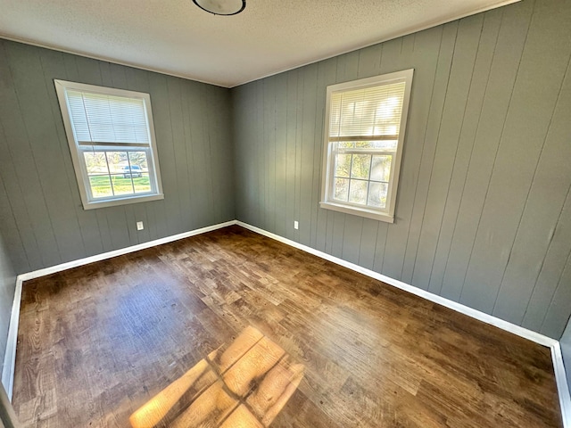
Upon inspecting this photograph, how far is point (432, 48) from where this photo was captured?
1989mm

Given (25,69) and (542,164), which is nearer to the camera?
(542,164)

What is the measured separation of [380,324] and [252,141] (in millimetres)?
3094

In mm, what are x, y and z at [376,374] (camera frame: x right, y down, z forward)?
(609, 1083, 1581)

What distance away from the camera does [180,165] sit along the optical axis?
364cm

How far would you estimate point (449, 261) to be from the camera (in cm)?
219

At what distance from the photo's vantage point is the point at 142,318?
2.07m

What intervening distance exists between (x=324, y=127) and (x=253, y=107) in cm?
140

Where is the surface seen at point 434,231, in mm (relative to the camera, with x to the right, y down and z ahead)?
(1412, 165, 2234)

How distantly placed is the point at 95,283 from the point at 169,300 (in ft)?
3.18

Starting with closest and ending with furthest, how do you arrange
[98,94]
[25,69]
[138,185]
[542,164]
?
[542,164] → [25,69] → [98,94] → [138,185]

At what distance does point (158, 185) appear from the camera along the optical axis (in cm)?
346

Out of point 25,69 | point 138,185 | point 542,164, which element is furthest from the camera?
point 138,185

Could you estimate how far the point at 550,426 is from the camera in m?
1.30

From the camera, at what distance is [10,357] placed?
1.60m

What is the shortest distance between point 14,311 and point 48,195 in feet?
4.05

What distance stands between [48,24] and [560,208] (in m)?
4.24

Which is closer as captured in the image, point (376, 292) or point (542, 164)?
point (542, 164)

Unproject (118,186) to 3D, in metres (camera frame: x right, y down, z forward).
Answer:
(-2.23, -0.36, 3.14)

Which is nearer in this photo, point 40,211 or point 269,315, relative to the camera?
point 269,315

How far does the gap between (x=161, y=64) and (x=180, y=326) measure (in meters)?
3.03

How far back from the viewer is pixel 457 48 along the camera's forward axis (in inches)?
73.8

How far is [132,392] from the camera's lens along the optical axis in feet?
4.76
